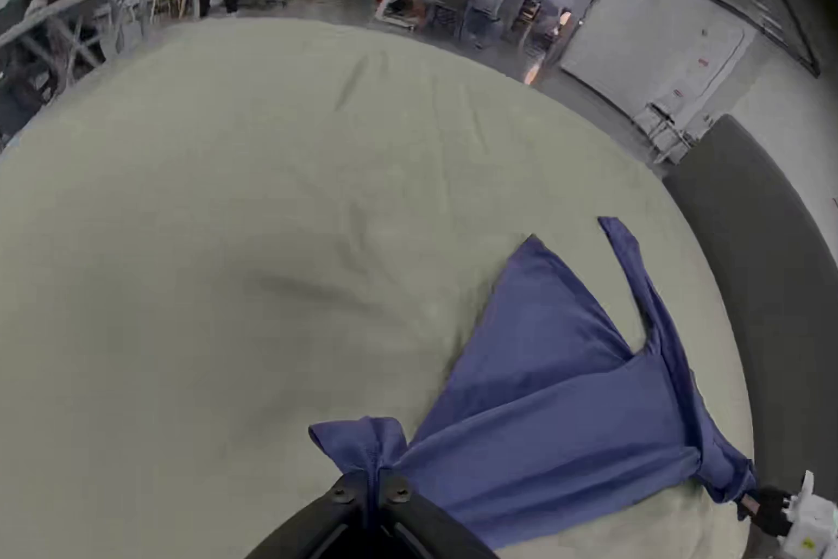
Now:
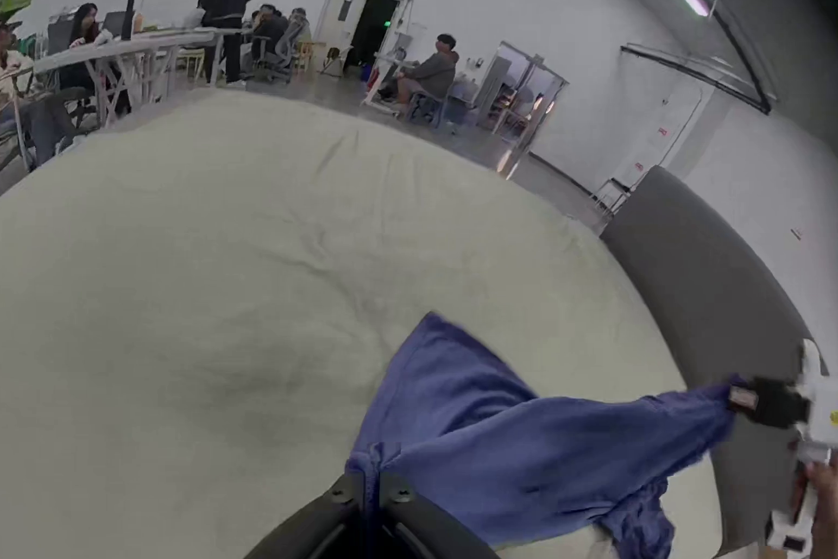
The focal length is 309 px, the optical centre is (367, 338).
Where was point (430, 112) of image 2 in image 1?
[451, 24]
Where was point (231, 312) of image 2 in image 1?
[235, 407]
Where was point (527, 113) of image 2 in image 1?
[552, 27]
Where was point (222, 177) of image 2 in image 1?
[198, 134]
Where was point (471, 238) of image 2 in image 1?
[558, 198]
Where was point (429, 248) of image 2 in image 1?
[516, 222]
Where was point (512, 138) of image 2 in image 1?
[539, 52]
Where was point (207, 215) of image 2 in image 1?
[175, 208]
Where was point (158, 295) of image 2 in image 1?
[119, 385]
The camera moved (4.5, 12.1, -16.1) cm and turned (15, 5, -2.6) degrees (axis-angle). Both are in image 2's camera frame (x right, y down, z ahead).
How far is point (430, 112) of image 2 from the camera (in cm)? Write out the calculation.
Same point in image 1: (451, 24)
Lens distortion: too large to triangulate
Depth by eye ≈ 375.2 cm
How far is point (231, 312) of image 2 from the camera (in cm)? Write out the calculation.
Same point in image 1: (235, 407)
Lens distortion: too large to triangulate
Depth by eye ≈ 33.1 cm
